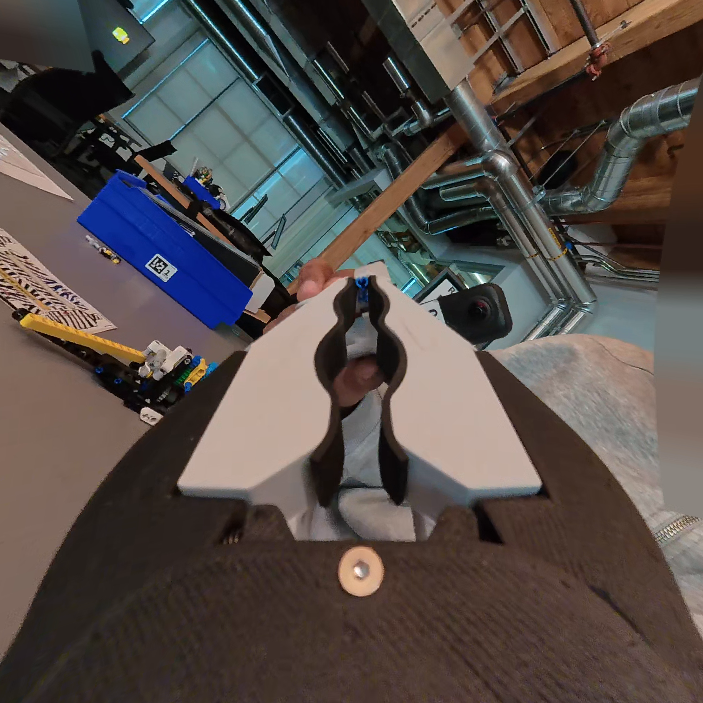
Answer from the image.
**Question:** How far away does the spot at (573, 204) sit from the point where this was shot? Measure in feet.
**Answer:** about 8.4 feet

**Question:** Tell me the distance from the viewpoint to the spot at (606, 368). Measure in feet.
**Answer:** about 1.2 feet

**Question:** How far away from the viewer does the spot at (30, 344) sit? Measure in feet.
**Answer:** about 1.0 feet

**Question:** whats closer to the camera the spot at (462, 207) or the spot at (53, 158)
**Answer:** the spot at (53, 158)

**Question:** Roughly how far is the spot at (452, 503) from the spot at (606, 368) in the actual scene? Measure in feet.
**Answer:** about 1.2 feet

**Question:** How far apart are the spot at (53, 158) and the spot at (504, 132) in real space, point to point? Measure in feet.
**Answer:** about 11.3 feet

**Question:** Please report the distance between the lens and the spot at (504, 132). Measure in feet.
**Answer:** about 10.3 feet

